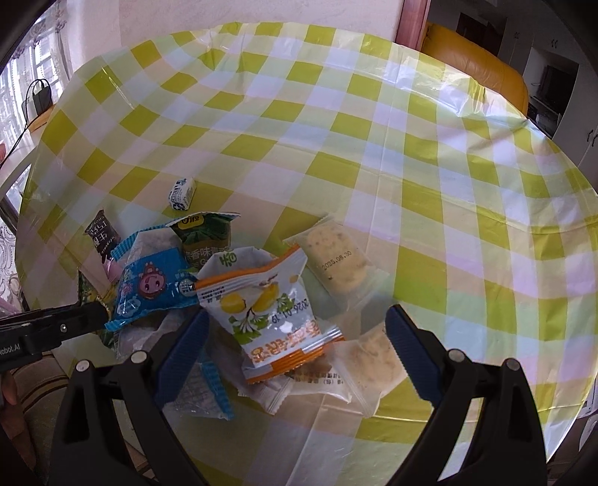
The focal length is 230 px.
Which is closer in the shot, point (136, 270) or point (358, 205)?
point (136, 270)

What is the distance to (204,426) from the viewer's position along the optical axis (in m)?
0.106

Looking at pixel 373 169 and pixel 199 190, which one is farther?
pixel 373 169

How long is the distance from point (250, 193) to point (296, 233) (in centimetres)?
6.7

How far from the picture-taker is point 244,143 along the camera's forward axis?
0.905ft

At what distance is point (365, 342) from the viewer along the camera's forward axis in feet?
0.392

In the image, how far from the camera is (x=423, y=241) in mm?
206

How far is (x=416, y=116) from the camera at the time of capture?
1.028 ft

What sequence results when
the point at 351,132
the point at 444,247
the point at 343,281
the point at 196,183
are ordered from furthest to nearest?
the point at 351,132 → the point at 196,183 → the point at 444,247 → the point at 343,281

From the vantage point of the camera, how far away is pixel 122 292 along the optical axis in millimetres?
114

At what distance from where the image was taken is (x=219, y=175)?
23.6 cm

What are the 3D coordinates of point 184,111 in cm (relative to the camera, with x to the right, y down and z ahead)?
(-19.3, -23.0, 30.9)

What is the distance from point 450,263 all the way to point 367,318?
4.48 inches

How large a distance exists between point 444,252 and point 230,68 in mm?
483

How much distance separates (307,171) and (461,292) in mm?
207

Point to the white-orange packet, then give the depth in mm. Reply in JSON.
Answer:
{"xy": [273, 317], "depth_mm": 101}

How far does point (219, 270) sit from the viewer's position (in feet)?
0.400

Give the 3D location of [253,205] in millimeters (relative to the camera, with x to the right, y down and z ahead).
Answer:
(-43, -39, 214)
